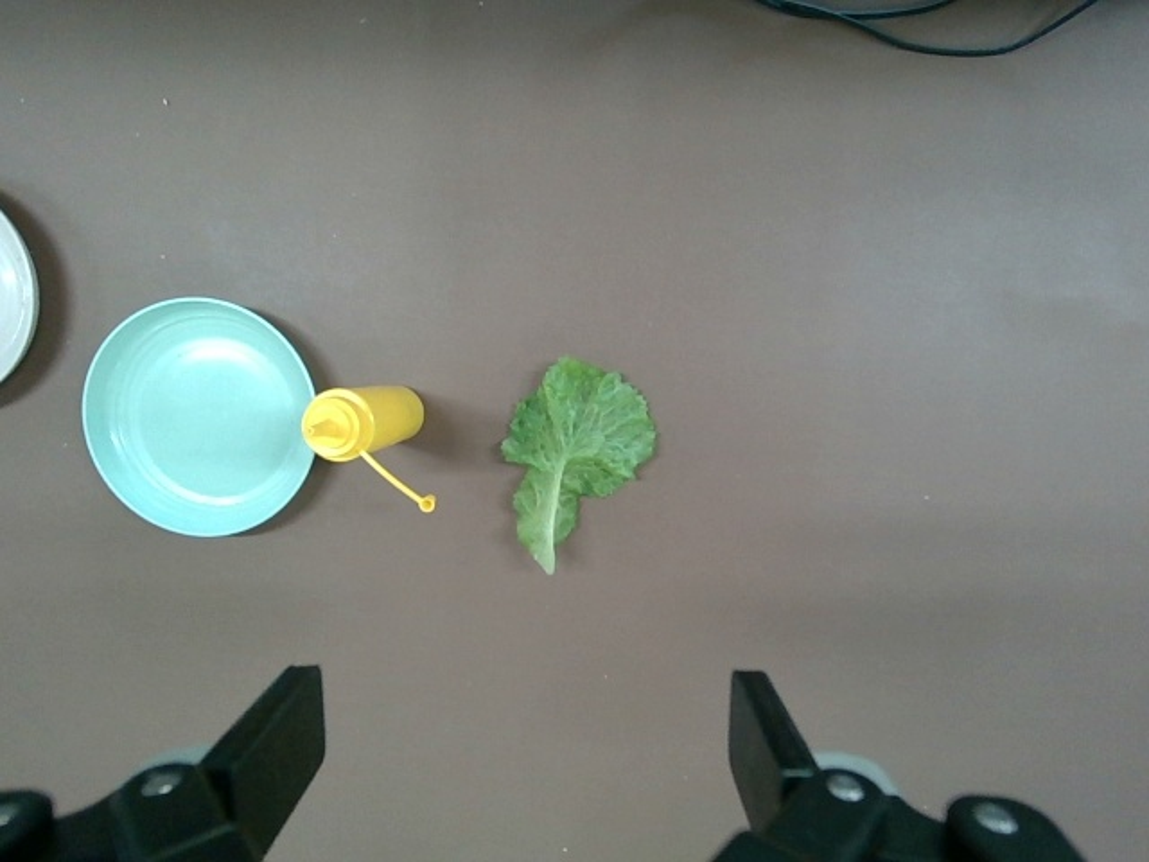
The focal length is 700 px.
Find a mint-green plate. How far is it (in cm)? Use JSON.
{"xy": [198, 417], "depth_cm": 58.9}
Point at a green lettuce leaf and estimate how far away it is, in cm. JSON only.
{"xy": [575, 440], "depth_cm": 57.1}
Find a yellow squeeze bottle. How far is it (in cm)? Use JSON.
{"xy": [368, 422], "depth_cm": 45.4}
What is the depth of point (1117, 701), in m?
0.599
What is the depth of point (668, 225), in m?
0.570
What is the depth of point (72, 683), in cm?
62.3
